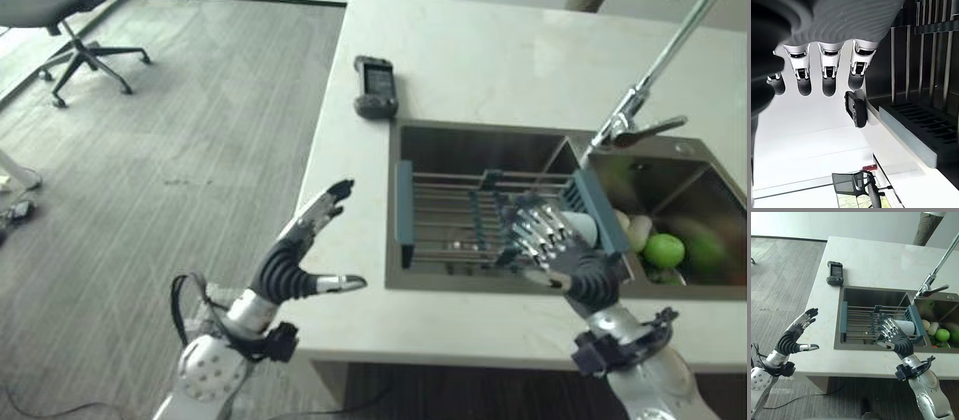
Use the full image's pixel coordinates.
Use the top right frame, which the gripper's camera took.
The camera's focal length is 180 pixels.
Input: The spot at pixel x=804, y=47 to the spot at pixel x=810, y=26, how far? In inches, please.
Output: 2.7
Input: The spot at pixel x=797, y=7 — depth? In inches, please.
Output: 2.4
Input: I'd like the distance from the camera to the spot at pixel x=857, y=76. In inches, please.
Output: 7.1
Input: What distance is the spot at pixel x=836, y=47 from the camera at? In inches, please.
Output: 5.1
Input: need distance the spot at pixel x=797, y=7 to the spot at pixel x=805, y=50
In inches, please.
Output: 3.9
